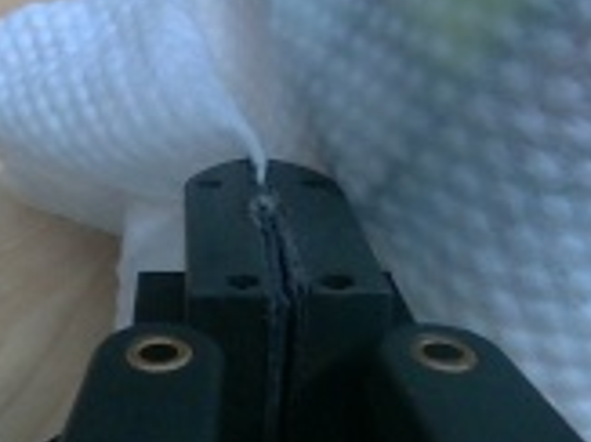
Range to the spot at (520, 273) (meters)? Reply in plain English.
About 0.095 m.
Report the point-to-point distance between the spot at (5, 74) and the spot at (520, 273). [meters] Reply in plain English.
Approximately 0.100 m.
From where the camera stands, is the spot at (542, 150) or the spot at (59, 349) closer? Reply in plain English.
the spot at (542, 150)
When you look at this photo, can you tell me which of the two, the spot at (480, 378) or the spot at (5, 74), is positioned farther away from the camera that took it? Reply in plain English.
Looks like the spot at (5, 74).
